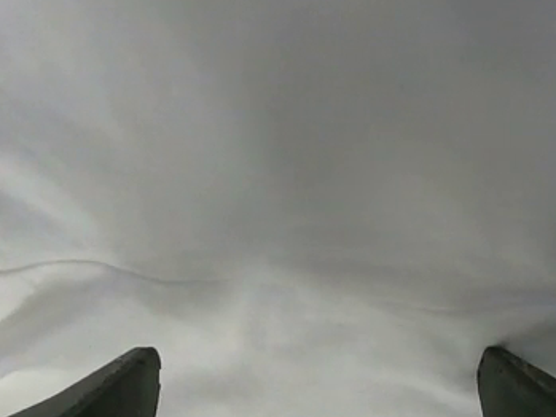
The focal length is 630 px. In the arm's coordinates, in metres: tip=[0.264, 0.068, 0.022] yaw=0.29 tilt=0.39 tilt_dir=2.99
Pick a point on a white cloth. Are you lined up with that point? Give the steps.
White cloth: pixel (316, 147)
Spot straight below the gripper: (336, 325)
Gap right in the image ≈ -0.005 m
Gap up in the image ≈ 0.050 m
Image right, in the arm's axes = (cos(yaw), sin(yaw)) = (cos(0.29), sin(0.29)) = (0.958, 0.286)
Image up, in the arm's axes = (-sin(yaw), cos(yaw)) = (-0.286, 0.958)
Move = gap right × image right + gap up × image up = -0.005 × (0.958, 0.286) + 0.050 × (-0.286, 0.958) = (-0.019, 0.046) m
Goal = tip + move = (0.264, 0.068) + (-0.019, 0.046) = (0.245, 0.114) m
Distance to move = √((-0.019)² + 0.046²) = 0.050 m
Lined up (within 0.02 m)? 0.050 ≥ 0.02, so no
